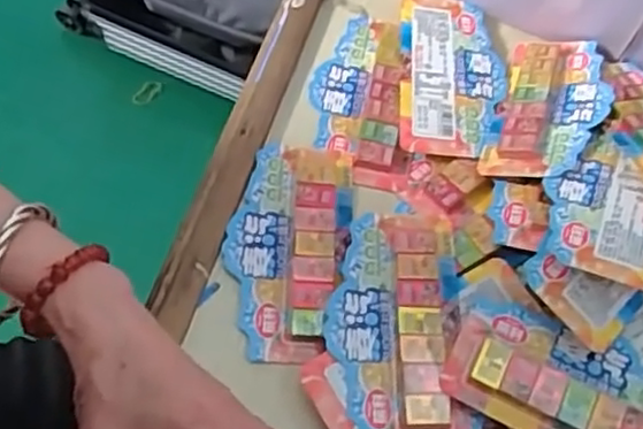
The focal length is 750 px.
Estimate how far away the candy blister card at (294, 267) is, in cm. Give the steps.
Endpoints: (306, 148), (255, 362)
Physical size ≈ 13.8 cm
Size in pixels = √((306 - 255)² + (362 - 148)²) = 220 px
Depth = focal length · physical size / size in pixels = 750 · 13.8 / 220 = 47.0 cm
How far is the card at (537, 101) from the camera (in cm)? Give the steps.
Endpoints: (538, 40), (538, 178)
Physical size ≈ 9.7 cm
Size in pixels = 178 - 40 = 138 px
Depth = focal length · physical size / size in pixels = 750 · 9.7 / 138 = 52.7 cm
